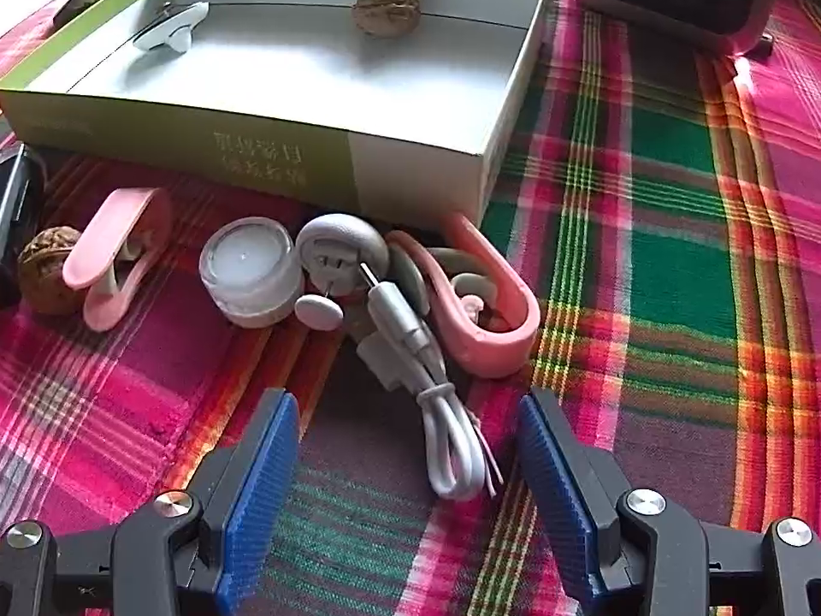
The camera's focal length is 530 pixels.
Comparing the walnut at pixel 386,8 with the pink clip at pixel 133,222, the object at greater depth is the walnut.
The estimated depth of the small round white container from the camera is 14.0 centimeters.
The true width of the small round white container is 2.6 centimeters.
